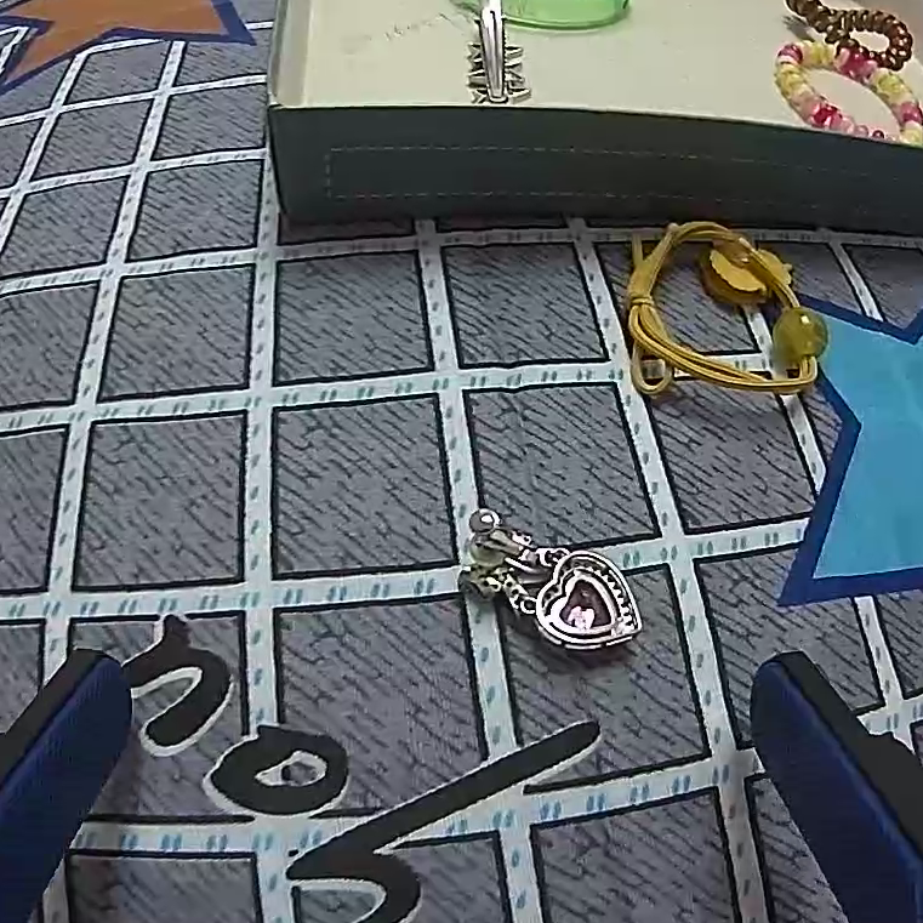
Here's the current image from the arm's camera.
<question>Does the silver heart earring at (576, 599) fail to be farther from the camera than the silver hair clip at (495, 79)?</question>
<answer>Yes.</answer>
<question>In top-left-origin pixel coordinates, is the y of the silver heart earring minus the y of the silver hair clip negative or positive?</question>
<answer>Positive.</answer>
